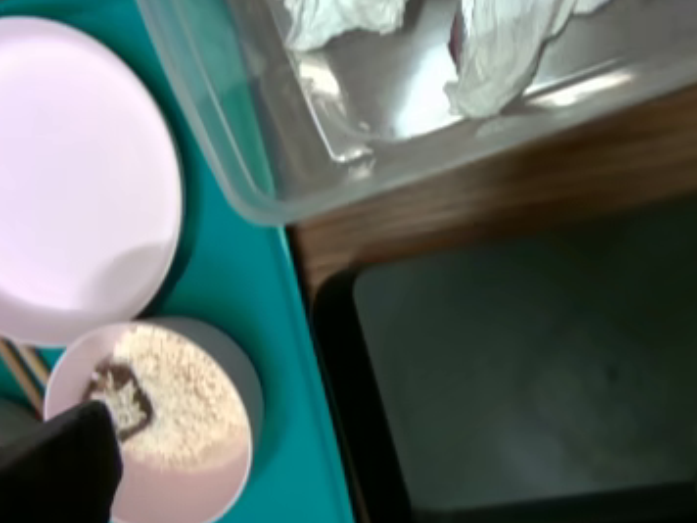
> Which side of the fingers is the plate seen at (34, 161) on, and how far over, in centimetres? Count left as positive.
21.9
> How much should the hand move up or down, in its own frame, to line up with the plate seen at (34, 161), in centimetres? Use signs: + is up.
-5.9
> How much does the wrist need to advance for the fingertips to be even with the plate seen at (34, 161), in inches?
10.8
